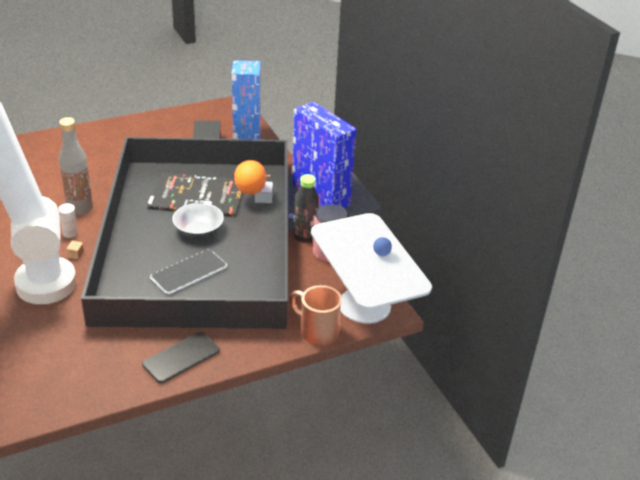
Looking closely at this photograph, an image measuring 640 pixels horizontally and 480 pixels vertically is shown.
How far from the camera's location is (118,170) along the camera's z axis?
6.822 ft

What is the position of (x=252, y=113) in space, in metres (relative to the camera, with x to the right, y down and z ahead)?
(-0.171, -0.320, 2.252)

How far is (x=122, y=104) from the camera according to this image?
370.0 cm

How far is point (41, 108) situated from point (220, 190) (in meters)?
1.804

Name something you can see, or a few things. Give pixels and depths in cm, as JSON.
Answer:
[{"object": "mug", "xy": [316, 321], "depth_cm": 171.9}, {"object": "box", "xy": [324, 153], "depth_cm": 203.5}]

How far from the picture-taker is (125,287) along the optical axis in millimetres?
1864

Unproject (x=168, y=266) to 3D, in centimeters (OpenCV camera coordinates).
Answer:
(-32.7, 5.7, 192.4)

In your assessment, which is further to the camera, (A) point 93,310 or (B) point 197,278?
(B) point 197,278

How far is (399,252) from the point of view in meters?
1.788

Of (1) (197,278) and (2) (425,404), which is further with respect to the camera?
(2) (425,404)

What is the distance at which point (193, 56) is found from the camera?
13.362 ft

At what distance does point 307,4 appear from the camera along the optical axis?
4593 mm

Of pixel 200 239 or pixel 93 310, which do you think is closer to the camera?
pixel 93 310

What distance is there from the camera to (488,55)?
191.8 cm

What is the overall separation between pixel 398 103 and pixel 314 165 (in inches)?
15.19

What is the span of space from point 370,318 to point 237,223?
0.429 m

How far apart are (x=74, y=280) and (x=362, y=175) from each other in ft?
3.486

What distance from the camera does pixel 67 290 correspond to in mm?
1828
